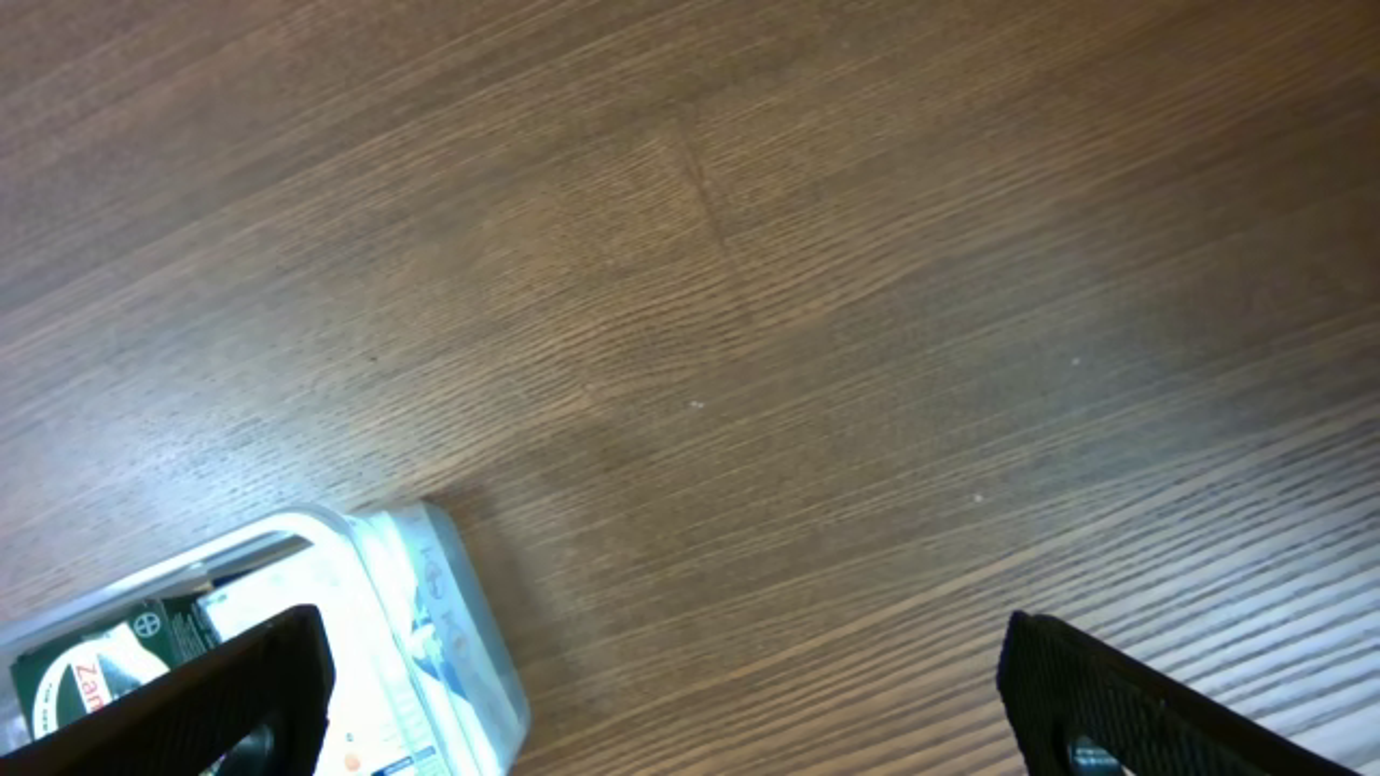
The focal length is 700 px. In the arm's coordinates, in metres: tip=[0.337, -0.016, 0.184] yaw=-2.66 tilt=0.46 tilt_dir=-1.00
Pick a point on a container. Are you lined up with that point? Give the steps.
Container: pixel (428, 714)
Where the gripper would land: (706, 484)
Gap right in the picture ≈ -0.098 m
Gap up in the picture ≈ -0.080 m
Picture right, in the arm's axes = (cos(yaw), sin(yaw)) = (cos(-2.66), sin(-2.66)) = (-0.886, -0.463)
Picture up, in the arm's axes = (-sin(yaw), cos(yaw)) = (0.463, -0.886)
Move = gap right · picture right + gap up · picture up = -0.098 · (-0.886, -0.463) + (-0.080) · (0.463, -0.886) = (0.050, 0.116) m
Target = tip + move = (0.337, -0.016) + (0.050, 0.116) = (0.387, 0.100) m
Distance to move = √(0.050² + 0.116²) = 0.126 m
Lined up (within 0.02 m)? 0.126 ≥ 0.02, so no
